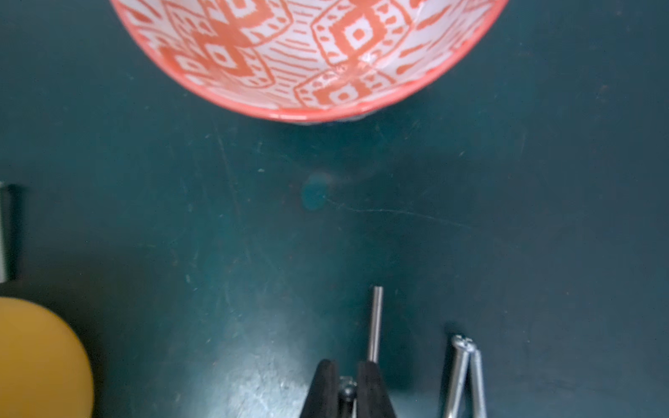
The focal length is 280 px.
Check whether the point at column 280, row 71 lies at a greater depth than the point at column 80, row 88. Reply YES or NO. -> NO
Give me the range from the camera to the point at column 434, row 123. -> approximately 127 millimetres
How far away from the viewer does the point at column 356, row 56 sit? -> approximately 119 millimetres
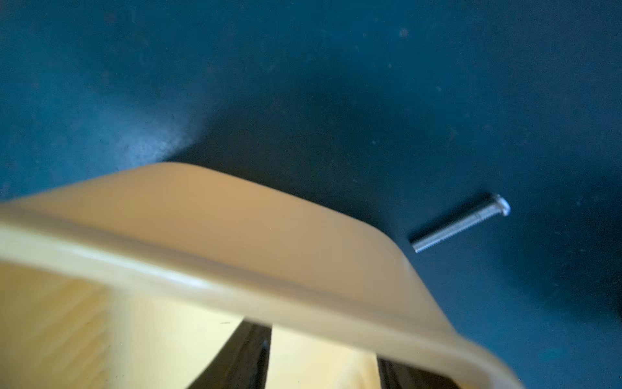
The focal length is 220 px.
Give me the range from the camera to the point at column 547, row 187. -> approximately 98 millimetres
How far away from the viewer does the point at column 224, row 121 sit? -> approximately 90 millimetres
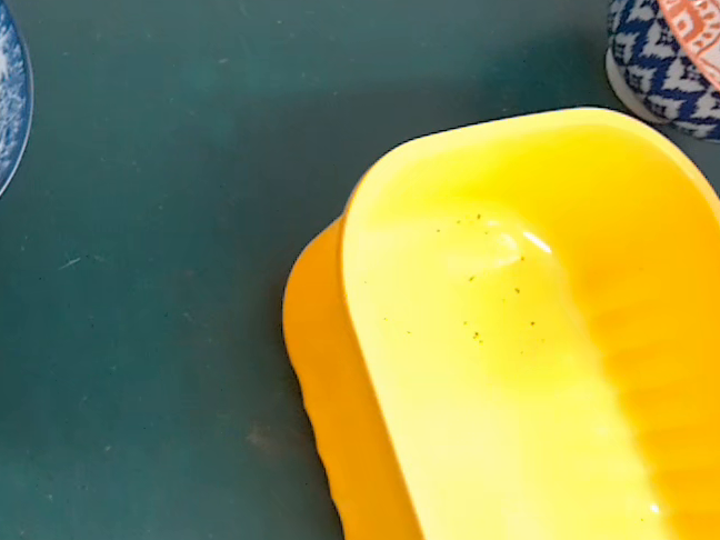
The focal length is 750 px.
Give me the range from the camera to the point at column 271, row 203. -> approximately 314 millimetres
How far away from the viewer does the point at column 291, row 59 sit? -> approximately 343 millimetres
